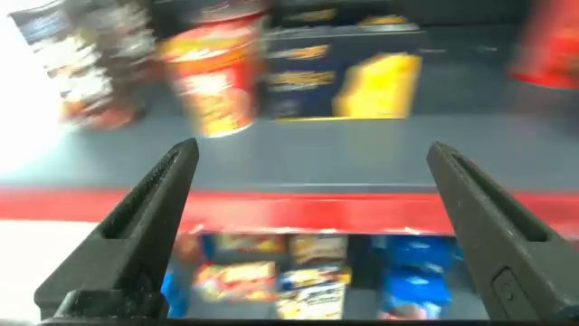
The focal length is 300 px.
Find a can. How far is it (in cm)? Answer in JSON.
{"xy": [208, 54], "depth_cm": 28.7}
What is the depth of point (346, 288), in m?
0.490
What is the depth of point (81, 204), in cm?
30.3
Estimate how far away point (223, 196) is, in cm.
28.9
